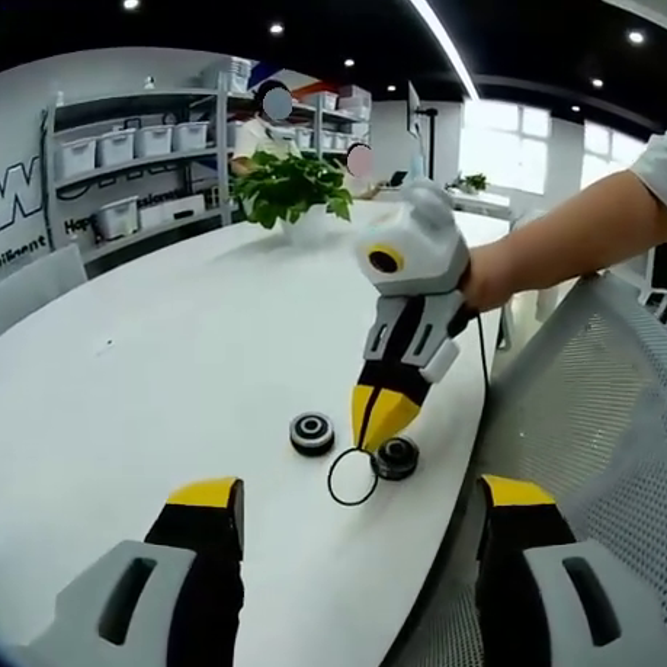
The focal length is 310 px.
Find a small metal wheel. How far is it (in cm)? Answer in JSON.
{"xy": [311, 429], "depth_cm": 27.7}
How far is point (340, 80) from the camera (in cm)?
346.0
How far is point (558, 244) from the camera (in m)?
0.25
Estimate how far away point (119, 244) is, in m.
1.48
